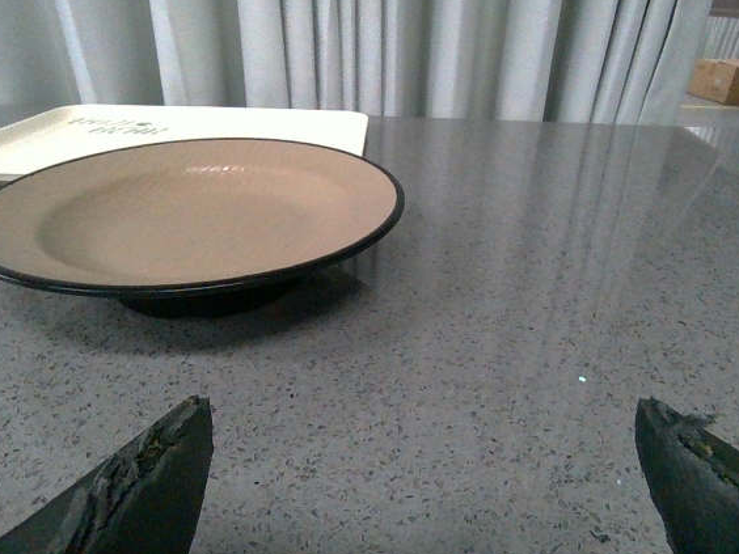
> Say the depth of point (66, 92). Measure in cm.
74.2 cm.
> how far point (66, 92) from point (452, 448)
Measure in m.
0.790 m.
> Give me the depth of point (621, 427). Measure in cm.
20.0 cm.
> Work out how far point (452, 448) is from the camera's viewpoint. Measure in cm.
18.9 cm.
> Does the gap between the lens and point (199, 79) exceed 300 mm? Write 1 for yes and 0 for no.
1
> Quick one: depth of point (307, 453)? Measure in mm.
186 mm.
